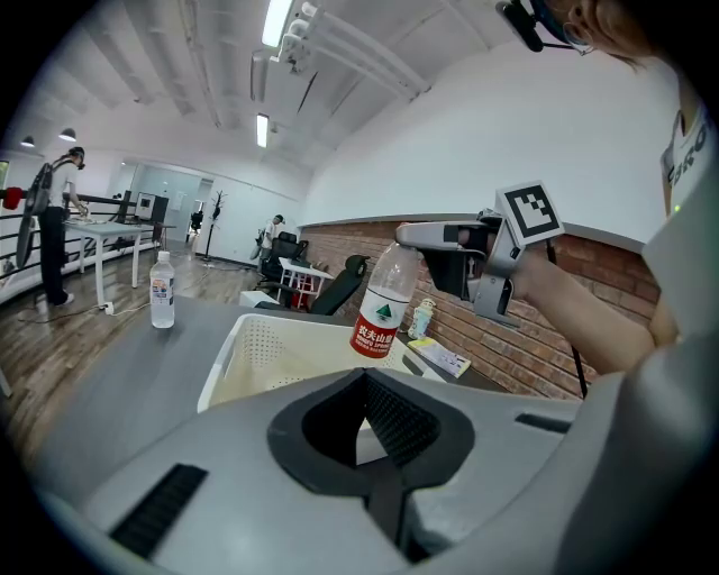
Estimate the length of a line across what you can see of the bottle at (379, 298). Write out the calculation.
True size ~ 5.7 cm
Endpoints: (365, 293), (405, 309)
Apparent size = sqrt((405 - 365)**2 + (309 - 293)**2) = 43 px
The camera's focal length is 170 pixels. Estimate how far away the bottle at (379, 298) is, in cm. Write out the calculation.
Depth = focal length * true size / apparent size = 170 * 5.7 / 43 = 22.5 cm
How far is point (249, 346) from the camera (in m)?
0.310
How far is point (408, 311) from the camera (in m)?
1.059
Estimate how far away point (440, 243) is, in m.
0.172
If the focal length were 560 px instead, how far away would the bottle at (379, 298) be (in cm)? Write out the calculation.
Depth = focal length * true size / apparent size = 560 * 5.7 / 43 = 74.2 cm
